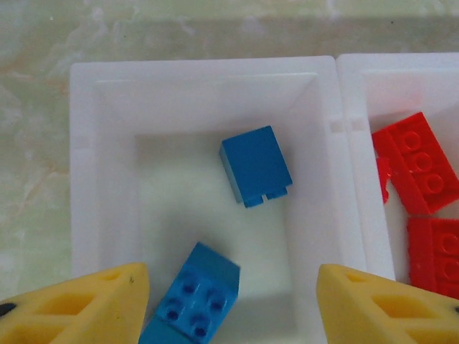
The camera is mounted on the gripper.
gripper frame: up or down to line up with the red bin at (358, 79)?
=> Up.
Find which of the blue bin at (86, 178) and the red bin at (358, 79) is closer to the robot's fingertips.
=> The blue bin.
